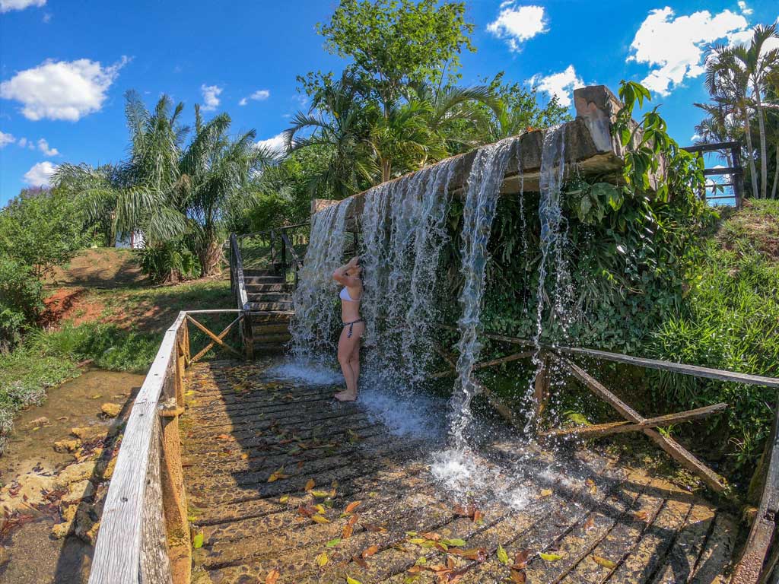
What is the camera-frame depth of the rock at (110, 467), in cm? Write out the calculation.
Opposite edges: (114, 457), (106, 480)
Real size across the line of sight ≈ 30.5 cm
Apparent size = sqrt((114 - 106)^2 + (480 - 457)^2) = 24 px
Focal length ≈ 430 px
Depth = focal length * real size / apparent size = 430 * 30.5 / 24 = 546.5 cm
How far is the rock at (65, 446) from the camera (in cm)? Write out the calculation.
Opposite edges: (53, 445), (80, 445)
Real size across the line of sight ≈ 37.6 cm
Apparent size = 80 - 53 = 27 px
Depth = focal length * real size / apparent size = 430 * 37.6 / 27 = 598.8 cm
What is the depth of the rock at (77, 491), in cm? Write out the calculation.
Opposite edges: (62, 500), (92, 483)
Real size across the line of sight ≈ 40.3 cm
Apparent size = sqrt((92 - 62)^2 + (500 - 483)^2) = 34 px
Depth = focal length * real size / apparent size = 430 * 40.3 / 34 = 509.7 cm
